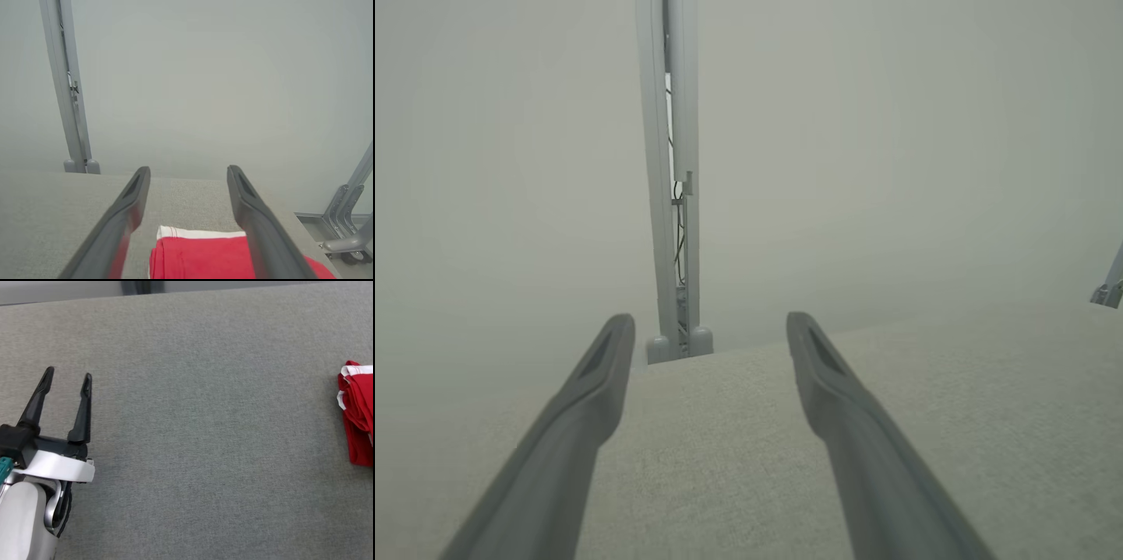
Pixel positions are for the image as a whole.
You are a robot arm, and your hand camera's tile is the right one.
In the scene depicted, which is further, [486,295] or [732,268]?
[732,268]

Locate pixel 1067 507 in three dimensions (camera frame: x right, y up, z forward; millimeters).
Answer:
(178, -128, 220)

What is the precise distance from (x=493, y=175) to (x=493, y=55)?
0.136 metres

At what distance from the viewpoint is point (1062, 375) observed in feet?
1.161

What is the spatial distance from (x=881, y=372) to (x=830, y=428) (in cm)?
28.1

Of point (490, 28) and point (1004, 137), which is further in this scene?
point (1004, 137)

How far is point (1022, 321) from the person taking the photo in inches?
18.58

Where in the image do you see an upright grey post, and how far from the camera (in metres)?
(662, 180), 0.522 metres

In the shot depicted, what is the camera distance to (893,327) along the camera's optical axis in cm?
43.1

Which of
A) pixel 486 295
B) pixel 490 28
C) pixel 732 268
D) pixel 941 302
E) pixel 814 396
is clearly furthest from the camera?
pixel 941 302

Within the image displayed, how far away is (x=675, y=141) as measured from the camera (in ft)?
1.691

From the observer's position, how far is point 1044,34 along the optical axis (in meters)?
0.616

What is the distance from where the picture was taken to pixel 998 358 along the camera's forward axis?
37.7cm

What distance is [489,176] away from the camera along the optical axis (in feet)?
1.430

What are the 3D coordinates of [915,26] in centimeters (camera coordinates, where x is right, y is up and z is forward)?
(24.2, 36.7, 55.6)

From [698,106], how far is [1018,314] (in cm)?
48.4

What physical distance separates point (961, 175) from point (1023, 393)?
475 millimetres

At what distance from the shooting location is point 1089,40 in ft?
2.101
